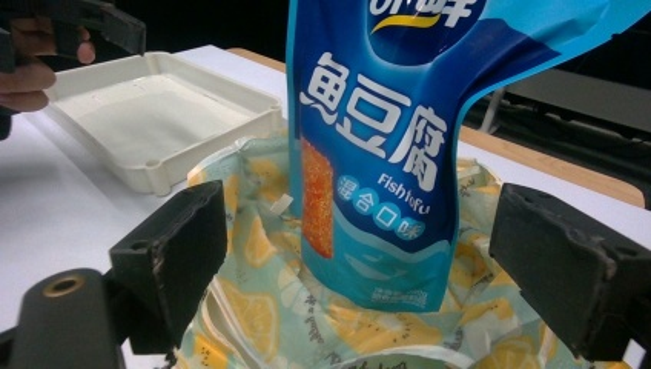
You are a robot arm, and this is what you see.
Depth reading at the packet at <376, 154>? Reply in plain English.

Roughly 184 millimetres from the viewpoint.

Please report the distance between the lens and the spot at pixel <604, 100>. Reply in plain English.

Somewhere near 1389 millimetres.

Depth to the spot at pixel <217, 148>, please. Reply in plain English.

Close to 368 millimetres.

